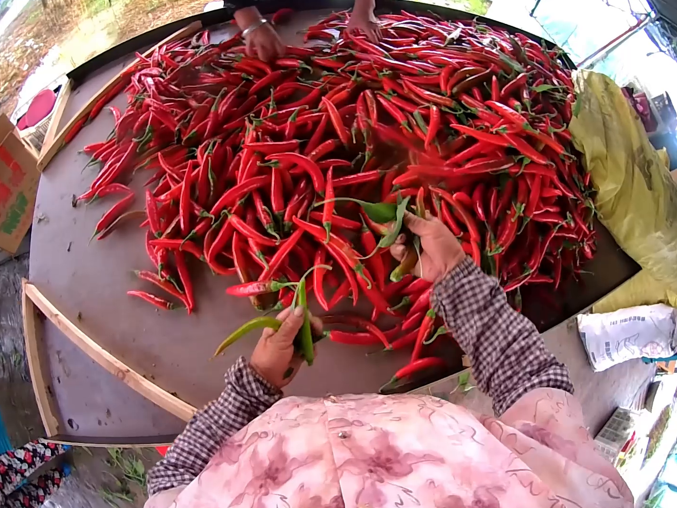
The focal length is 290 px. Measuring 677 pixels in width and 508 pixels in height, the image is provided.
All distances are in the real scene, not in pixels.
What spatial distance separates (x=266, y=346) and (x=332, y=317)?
168 mm

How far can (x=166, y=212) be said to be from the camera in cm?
50.3

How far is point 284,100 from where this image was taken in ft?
2.006

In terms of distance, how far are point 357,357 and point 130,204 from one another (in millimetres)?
568

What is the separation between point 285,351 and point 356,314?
0.190 m

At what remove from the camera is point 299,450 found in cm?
21.0

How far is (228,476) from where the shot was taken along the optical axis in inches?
8.16

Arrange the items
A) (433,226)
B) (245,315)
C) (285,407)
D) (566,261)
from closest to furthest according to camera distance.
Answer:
(285,407) → (433,226) → (245,315) → (566,261)

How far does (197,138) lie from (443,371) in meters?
0.686

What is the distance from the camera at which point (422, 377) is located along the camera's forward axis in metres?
0.501

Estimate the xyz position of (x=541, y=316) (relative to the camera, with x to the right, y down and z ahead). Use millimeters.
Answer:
(465, 137, 547)

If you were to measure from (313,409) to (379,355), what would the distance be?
0.808 feet

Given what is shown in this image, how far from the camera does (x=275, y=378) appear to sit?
0.348 meters

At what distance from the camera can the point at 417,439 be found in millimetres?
203

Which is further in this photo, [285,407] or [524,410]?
[285,407]

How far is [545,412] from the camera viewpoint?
194 millimetres

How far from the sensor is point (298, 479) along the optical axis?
6.97 inches

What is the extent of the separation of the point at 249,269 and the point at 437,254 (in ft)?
1.067

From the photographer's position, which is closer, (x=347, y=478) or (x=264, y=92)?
(x=347, y=478)

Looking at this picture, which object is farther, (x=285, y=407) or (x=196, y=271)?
(x=196, y=271)

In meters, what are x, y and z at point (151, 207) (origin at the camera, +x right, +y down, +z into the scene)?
(-0.367, -0.096, 0.488)

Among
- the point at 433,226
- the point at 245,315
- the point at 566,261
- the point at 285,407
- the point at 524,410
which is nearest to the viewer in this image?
the point at 524,410

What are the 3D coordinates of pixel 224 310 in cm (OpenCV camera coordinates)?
(-20.8, 9.9, 49.7)
